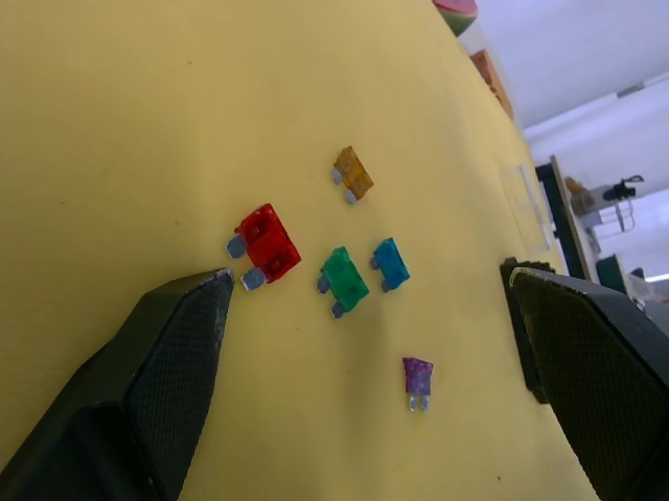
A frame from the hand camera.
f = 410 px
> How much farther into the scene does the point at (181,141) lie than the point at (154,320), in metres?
around 0.039 m
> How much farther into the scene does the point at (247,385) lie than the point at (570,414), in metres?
around 0.023 m
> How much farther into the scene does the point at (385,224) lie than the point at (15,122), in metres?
around 0.111 m
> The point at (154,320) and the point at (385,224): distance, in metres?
around 0.133 m
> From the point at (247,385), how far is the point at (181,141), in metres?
around 0.064 m
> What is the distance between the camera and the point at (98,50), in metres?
around 0.093 m
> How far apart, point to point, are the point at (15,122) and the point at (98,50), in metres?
around 0.029 m
